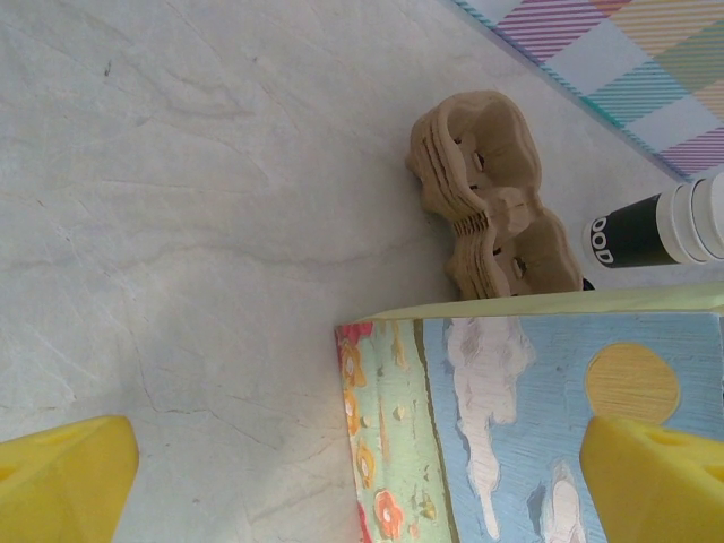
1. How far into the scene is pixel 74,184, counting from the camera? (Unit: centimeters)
About 29.4cm.
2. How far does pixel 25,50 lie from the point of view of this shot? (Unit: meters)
About 0.293m.
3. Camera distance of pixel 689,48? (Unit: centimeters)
About 52.1cm.
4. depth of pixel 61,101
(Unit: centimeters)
About 29.8cm.
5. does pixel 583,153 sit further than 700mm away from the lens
No.
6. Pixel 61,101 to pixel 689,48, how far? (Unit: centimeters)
About 65.2cm.
